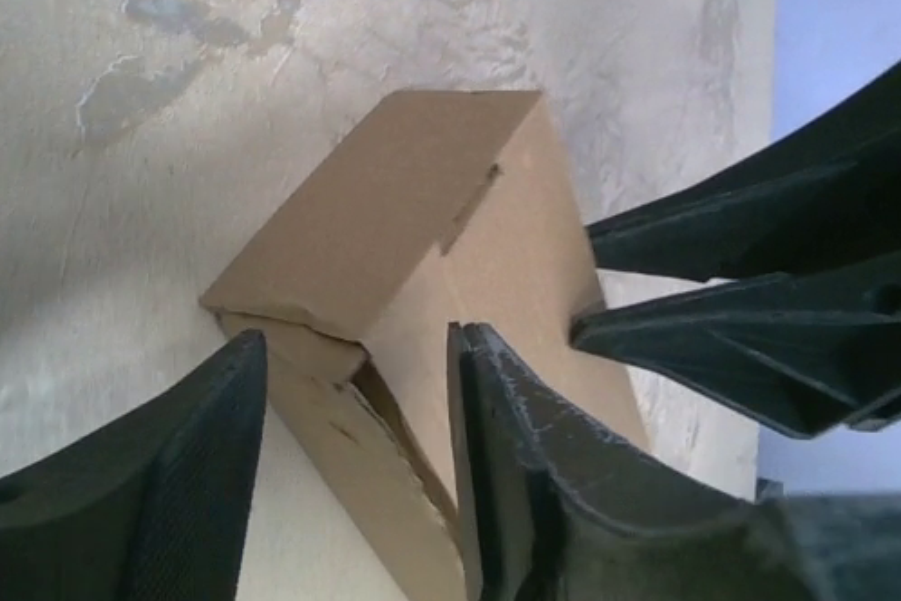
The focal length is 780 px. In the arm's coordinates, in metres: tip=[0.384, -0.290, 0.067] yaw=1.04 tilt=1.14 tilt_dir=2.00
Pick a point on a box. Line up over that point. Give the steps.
Box: pixel (422, 238)
Going straight down, the gripper lands at: (329, 329)
Error right in the image ≈ 0.024 m
Error up in the image ≈ 0.018 m
Image right, in the arm's axes = (cos(yaw), sin(yaw)) = (cos(1.04), sin(1.04)) = (0.506, 0.862)
Image up, in the arm's axes = (-sin(yaw), cos(yaw)) = (-0.862, 0.506)
Move = error right * image right + error up * image up = 0.024 * (0.506, 0.862) + 0.018 * (-0.862, 0.506) = (-0.003, 0.030) m
Target = tip + move = (0.384, -0.290) + (-0.003, 0.030) = (0.381, -0.260) m
Length of the move = sqrt((-0.003)^2 + 0.030^2) = 0.030 m
Already lined up (within 0.02 m)? 0.030 >= 0.02, so no
